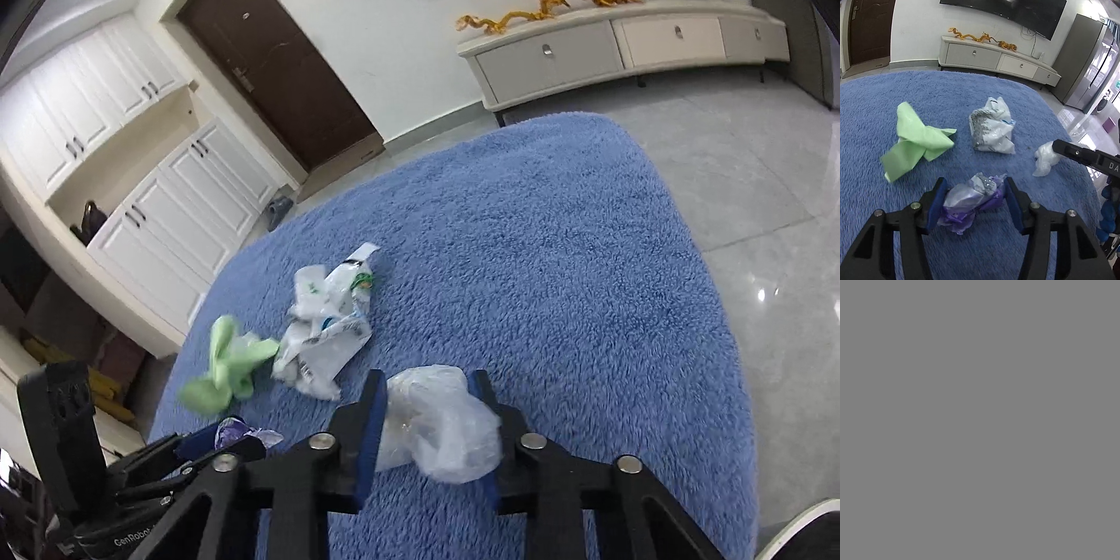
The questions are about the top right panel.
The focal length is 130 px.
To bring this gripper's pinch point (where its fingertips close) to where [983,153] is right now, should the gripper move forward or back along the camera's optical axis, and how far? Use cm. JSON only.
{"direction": "forward", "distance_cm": 3.3}

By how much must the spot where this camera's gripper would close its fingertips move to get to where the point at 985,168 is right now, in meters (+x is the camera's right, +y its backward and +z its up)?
(0.011, -0.021, 0.007)

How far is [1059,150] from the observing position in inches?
5.92

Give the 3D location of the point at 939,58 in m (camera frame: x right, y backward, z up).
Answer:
(-0.411, -1.158, 0.862)

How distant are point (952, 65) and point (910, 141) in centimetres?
133.9

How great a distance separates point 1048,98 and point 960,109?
1.911 metres

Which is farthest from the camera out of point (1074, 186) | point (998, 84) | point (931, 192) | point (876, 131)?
point (998, 84)

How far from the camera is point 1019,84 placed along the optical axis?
0.341m

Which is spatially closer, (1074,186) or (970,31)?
(1074,186)

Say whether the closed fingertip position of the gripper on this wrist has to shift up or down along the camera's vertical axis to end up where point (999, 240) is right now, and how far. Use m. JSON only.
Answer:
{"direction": "down", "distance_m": 0.059}

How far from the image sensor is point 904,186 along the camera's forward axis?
0.363 ft

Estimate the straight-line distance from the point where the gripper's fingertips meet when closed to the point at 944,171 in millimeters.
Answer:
34

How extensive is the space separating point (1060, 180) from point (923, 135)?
0.645 feet

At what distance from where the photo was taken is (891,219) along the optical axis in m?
0.058

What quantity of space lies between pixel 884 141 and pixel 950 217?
0.397 ft

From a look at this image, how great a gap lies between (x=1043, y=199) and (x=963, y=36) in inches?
59.48

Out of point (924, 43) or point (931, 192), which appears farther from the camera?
point (924, 43)

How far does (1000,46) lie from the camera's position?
4.218ft

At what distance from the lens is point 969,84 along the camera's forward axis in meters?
0.262

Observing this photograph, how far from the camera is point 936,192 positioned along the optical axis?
0.086 meters

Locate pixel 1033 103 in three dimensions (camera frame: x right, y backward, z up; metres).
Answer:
(0.129, -0.294, 0.088)

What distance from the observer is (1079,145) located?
0.143 meters

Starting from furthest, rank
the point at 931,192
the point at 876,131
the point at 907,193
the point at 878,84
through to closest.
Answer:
the point at 878,84, the point at 876,131, the point at 907,193, the point at 931,192

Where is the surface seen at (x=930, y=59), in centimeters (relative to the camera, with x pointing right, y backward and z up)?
(-57.8, -128.2, 96.4)

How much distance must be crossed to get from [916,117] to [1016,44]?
1.870 meters

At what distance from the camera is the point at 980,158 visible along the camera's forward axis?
0.514ft

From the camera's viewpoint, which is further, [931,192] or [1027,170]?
[1027,170]
